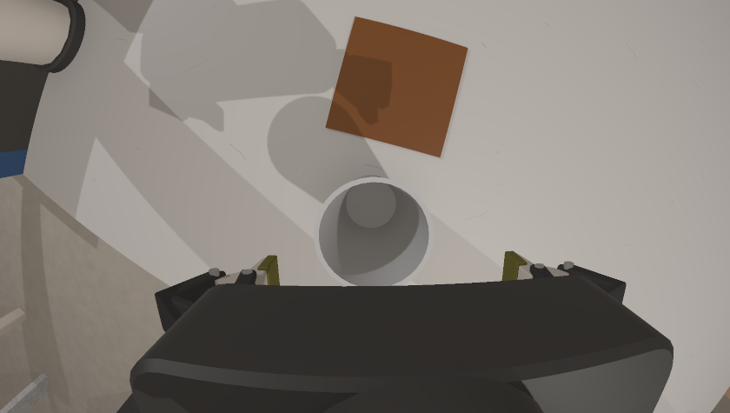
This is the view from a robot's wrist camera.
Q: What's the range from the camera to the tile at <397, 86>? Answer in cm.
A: 29.1 centimetres
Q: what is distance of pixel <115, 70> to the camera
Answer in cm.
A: 28.5 centimetres
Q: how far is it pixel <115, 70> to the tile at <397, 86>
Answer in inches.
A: 11.5 inches
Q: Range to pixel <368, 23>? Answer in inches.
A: 11.0 inches
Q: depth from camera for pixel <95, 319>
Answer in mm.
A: 1141 millimetres
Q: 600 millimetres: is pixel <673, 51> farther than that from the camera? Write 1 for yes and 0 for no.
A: 0
